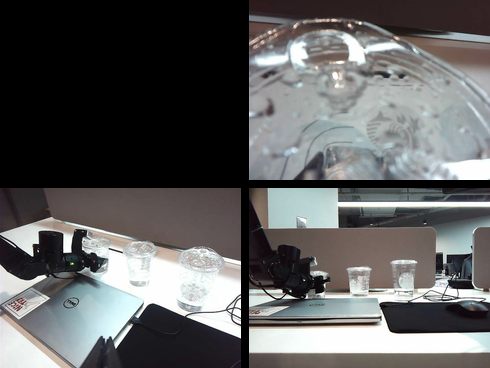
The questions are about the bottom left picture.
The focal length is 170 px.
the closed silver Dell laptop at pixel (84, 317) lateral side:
Left
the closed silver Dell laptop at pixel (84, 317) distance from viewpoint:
418 mm
